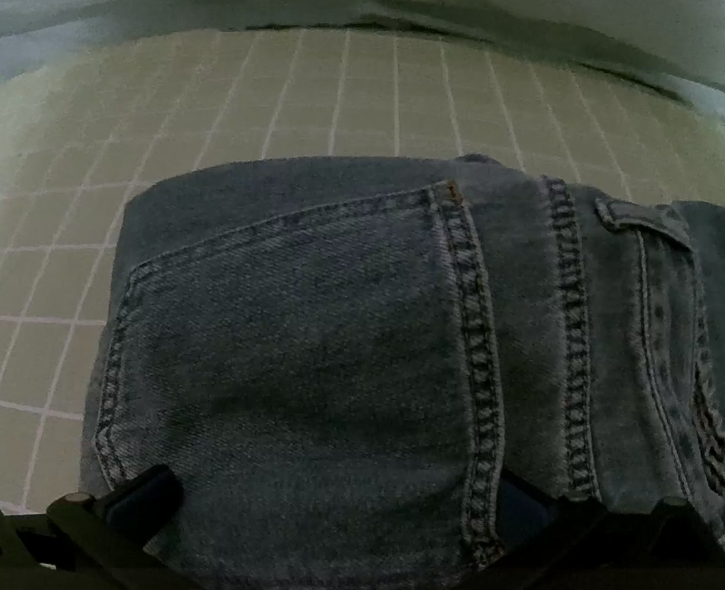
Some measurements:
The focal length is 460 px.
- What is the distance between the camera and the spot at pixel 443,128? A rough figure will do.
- 27 cm.
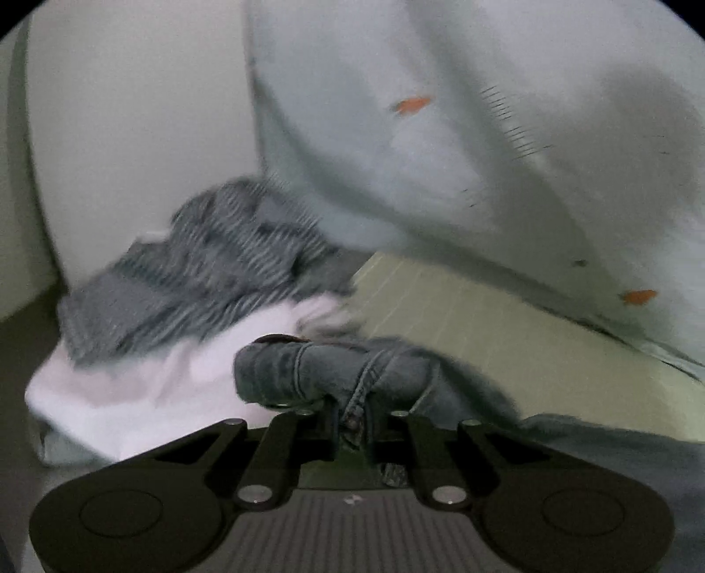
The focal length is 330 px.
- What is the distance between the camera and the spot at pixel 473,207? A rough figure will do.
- 49 cm.
